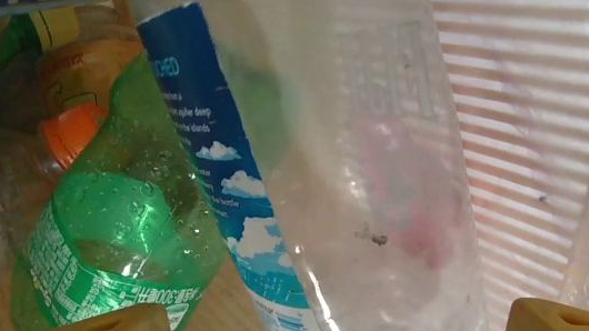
Cutting the print down the middle and keeping only the left piece, would you still have most of the green bottle near (122, 226)?
Options: no | yes
Answer:
yes
Using the usual image convention with the origin at the top-left corner, which has a greater row index: the green bottle near (122, 226) or the orange-capped bottle near (72, 131)?
Options: the orange-capped bottle | the green bottle
Answer:
the green bottle
Which direction of camera yaw, left or right, would take the green bottle near (122, 226) farther from the middle of the image?
Options: left | right
Answer:
right
